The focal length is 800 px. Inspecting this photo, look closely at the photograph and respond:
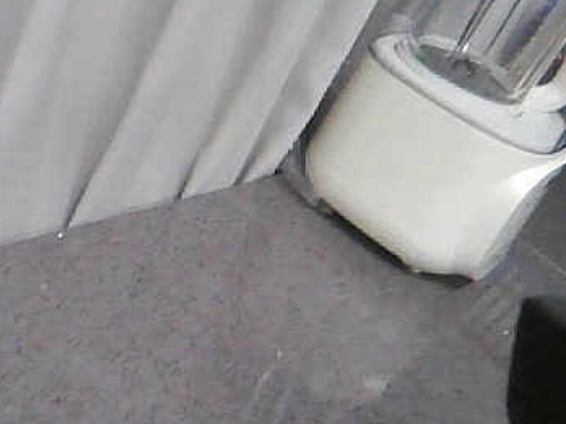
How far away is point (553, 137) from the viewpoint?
742 mm

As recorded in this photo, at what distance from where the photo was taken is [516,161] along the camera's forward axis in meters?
0.693

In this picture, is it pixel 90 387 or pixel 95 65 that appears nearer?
pixel 90 387

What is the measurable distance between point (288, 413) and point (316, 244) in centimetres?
21.8

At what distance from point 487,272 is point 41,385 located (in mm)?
469

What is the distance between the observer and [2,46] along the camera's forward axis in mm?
439

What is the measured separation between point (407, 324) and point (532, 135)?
0.645 feet

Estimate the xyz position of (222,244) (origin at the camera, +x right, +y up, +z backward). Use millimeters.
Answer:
(-51, -27, -669)

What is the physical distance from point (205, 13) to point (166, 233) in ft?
0.622

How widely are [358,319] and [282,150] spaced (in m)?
0.188

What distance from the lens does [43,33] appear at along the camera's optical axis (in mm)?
446

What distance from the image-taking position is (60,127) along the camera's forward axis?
540 millimetres

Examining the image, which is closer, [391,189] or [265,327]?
[265,327]

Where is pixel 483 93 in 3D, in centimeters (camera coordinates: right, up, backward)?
(17.7, 10.6, -71.8)

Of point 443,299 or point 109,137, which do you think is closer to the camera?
point 109,137

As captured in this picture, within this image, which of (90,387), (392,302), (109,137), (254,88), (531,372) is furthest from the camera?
(392,302)

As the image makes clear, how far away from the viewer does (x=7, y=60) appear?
447 mm

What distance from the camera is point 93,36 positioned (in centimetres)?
51.8

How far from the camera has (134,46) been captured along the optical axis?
536mm

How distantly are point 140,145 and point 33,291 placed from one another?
13.7 centimetres

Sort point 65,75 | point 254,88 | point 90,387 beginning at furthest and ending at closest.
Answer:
point 254,88, point 65,75, point 90,387

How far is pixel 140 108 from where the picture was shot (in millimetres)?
558

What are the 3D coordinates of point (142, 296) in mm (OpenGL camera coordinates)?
(-100, -60, -572)
